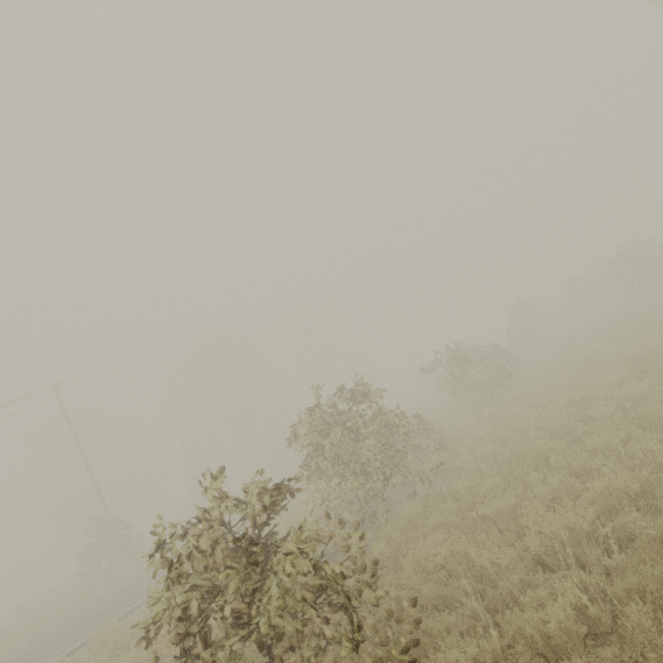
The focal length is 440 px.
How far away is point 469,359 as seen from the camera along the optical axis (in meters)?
18.5

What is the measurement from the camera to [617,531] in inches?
213

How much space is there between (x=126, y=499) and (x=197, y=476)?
11580 mm

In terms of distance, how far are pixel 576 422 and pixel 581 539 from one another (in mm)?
4997

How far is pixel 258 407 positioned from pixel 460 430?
29385mm

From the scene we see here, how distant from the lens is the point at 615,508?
5.72 meters

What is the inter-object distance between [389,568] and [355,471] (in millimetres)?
2428

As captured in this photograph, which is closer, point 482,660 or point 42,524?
point 482,660

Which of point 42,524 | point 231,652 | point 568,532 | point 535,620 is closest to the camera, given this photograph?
point 231,652

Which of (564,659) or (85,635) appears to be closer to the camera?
(564,659)

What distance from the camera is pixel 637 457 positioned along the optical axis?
731cm

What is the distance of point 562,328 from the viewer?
3048cm

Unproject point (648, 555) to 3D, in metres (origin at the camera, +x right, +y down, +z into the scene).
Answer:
(3.23, 2.30, 4.44)

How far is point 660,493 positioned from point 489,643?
2911 mm

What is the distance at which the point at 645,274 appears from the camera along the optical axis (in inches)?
962

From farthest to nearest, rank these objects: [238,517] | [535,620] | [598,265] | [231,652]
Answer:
[598,265] > [238,517] > [535,620] > [231,652]

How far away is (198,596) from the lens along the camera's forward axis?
13.3 feet

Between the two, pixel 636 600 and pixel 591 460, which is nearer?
pixel 636 600
